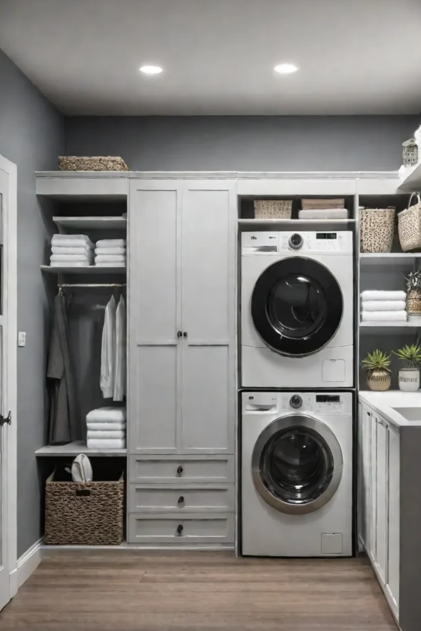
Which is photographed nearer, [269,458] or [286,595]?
[286,595]

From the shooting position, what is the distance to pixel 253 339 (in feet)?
12.0

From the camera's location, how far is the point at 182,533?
374 centimetres

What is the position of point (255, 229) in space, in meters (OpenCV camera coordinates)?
(0.30, -0.56, 4.08)

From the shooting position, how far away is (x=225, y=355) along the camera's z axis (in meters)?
3.74

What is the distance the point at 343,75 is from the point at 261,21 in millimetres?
809

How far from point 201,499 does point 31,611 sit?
1.17 m

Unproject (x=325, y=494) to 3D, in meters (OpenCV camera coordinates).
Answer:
(0.67, 1.03, 3.58)

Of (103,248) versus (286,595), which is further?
(103,248)

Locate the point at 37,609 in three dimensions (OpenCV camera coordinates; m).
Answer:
(-0.84, 1.41, 2.98)

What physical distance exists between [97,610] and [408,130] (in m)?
3.46

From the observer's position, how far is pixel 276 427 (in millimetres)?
3610

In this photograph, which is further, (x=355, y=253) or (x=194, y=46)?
(x=355, y=253)

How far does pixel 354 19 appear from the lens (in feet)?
9.42

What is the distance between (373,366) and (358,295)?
47cm

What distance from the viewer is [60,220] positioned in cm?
387

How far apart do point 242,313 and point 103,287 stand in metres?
1.05

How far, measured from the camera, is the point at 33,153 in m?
3.64

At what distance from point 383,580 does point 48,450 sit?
2.02 metres

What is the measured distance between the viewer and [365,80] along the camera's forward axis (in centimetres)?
361

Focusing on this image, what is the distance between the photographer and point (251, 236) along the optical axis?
3.69 meters
